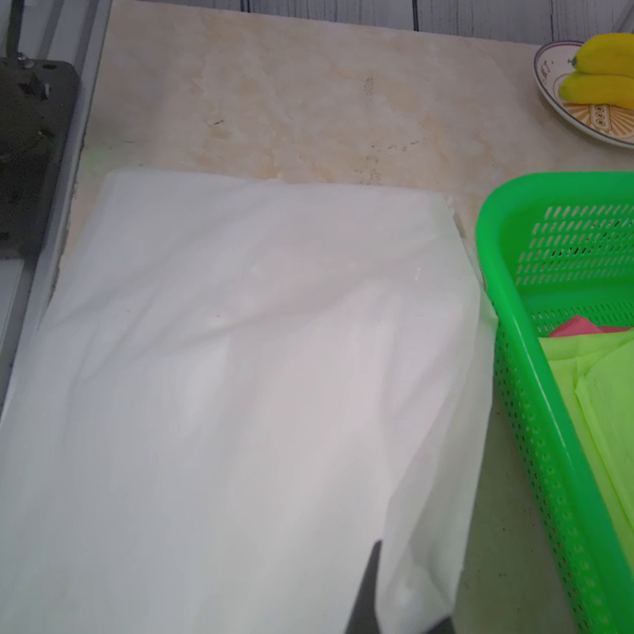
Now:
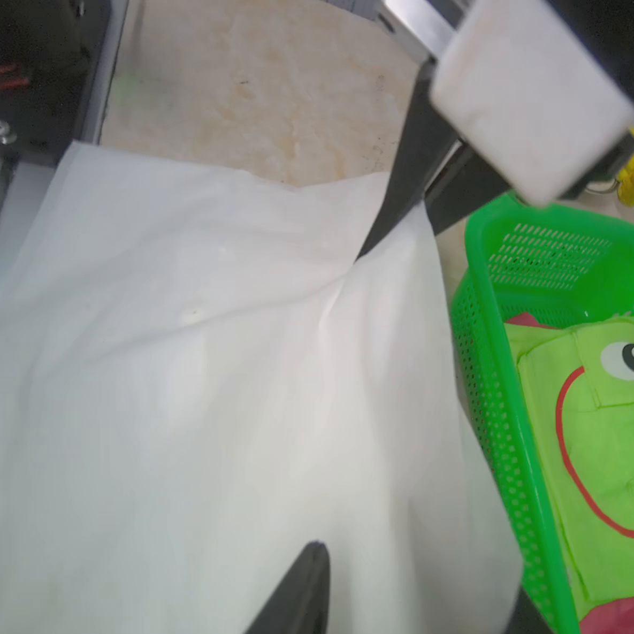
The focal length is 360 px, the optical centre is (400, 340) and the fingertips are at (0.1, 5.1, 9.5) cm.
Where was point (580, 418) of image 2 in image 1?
out of view
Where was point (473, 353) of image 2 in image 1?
[511, 386]
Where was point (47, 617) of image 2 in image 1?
out of view
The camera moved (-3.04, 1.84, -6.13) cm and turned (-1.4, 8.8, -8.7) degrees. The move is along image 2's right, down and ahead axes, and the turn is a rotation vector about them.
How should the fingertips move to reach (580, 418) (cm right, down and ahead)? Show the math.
Same point in image 1: out of view, so can't triangulate
Depth ≈ 31.4 cm
Right of the camera ≈ 15.7 cm
Down from the camera ≈ 6.3 cm
Offset = (right, down, depth) - fingertips = (15.7, 6.3, 31.4) - (0.1, 5.1, 9.5) = (15.6, 1.2, 21.9) cm
Is that point where the fingertips would close? no
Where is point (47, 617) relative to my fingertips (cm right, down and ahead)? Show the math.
Same point in image 1: out of view, so can't triangulate
Depth ≈ 18.1 cm
Right of the camera ≈ -17.9 cm
Down from the camera ≈ 13.0 cm
Offset = (right, down, depth) - fingertips = (-17.9, 13.0, 18.1) - (0.1, 5.1, 9.5) = (-18.0, 7.9, 8.6) cm
Is that point where the fingertips would close? no
